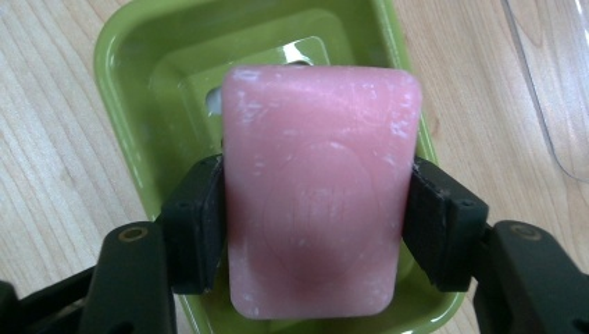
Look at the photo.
Operator: After spinning the image a half circle, would the green soap dish at (172, 42) lie right or left of centre?
Robot: Right
Operator: Would the NumPy slice img[:, img.shape[1] // 2:] include the part of the green soap dish at (172, 42)?
Robot: No
